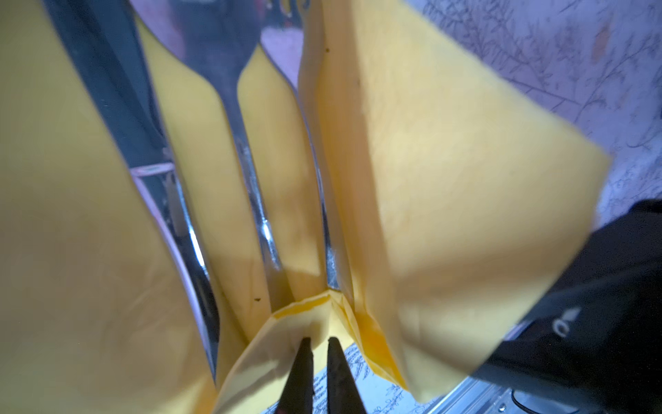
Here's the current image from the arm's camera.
what depth is the spot at (193, 228) at
Measure in mm. No need to be exact. 77
Report the depth value at the spot at (288, 246). Measure in mm. No need to be exact. 92
What is the direct line distance between the spot at (159, 102) and the spot at (263, 190) (mm)? No need to be exact. 37
Between the spot at (112, 296) and the spot at (193, 228), what's the distance (mm)? No need to be exact. 31
